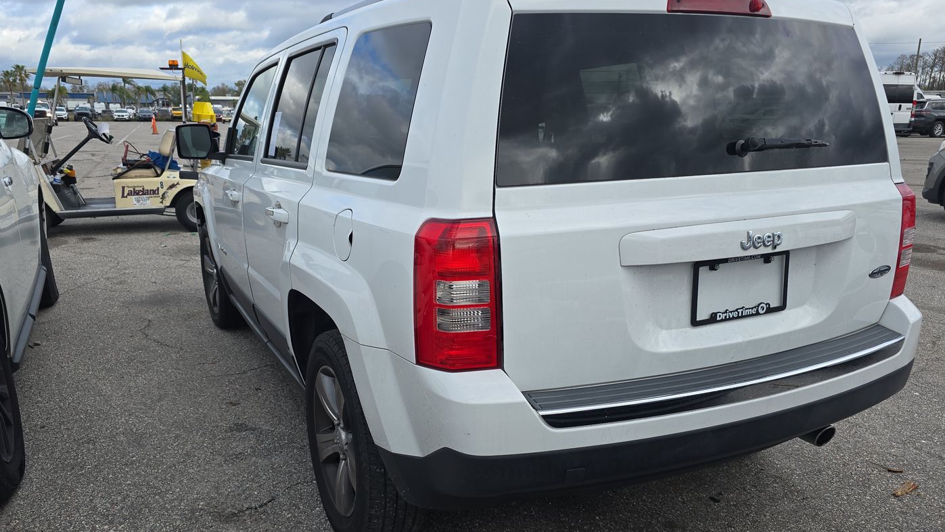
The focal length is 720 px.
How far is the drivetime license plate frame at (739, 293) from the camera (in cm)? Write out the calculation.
Edge pixels: (692, 295), (787, 282)
Real size: about 23.1 cm
Apparent size = sqrt((787 - 692)^2 + (295 - 282)^2) = 96 px
Depth = focal length * real size / apparent size = 720 * 23.1 / 96 = 173.2 cm
